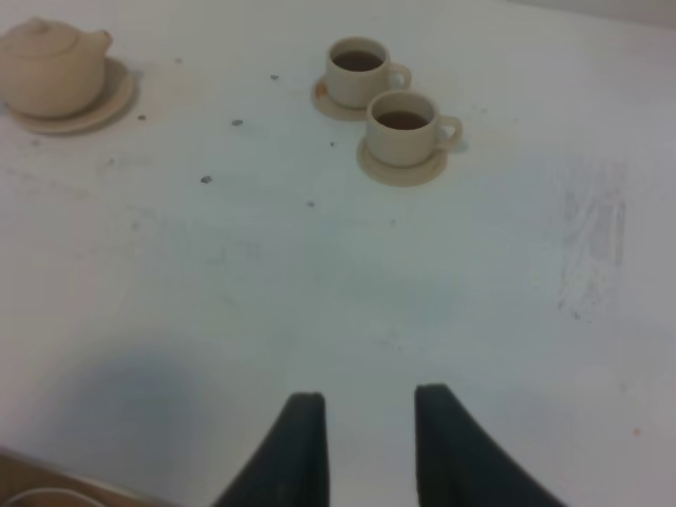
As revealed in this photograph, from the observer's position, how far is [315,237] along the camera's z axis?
46.3 cm

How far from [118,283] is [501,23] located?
0.44 meters

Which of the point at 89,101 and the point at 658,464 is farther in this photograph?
the point at 89,101

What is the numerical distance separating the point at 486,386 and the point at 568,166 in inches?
8.34

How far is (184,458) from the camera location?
361 millimetres

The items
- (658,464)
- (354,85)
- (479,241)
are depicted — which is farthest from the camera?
(354,85)

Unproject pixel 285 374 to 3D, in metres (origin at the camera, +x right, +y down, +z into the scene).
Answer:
(-0.033, 0.073, 0.394)

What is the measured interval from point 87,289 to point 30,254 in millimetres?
56

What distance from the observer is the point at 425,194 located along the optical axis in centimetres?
48.9

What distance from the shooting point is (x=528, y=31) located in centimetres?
62.9

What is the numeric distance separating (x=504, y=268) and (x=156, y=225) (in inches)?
9.84

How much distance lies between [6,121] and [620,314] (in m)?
0.50

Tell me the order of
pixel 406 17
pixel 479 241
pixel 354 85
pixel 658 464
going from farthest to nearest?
pixel 406 17 → pixel 354 85 → pixel 479 241 → pixel 658 464

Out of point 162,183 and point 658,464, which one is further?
point 162,183

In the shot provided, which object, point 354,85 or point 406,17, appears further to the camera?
point 406,17

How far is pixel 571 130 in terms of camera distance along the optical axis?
0.54 meters

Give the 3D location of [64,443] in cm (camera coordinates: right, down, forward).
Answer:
(-15.6, 10.7, 36.8)

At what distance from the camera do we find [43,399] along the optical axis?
385 millimetres

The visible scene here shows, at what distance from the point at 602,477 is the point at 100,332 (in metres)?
0.31

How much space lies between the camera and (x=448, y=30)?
2.063 feet

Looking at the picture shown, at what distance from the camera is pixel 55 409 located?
15.00 inches

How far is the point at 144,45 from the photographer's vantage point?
610 mm

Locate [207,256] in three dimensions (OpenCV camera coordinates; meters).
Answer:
(-0.093, 0.001, 0.452)
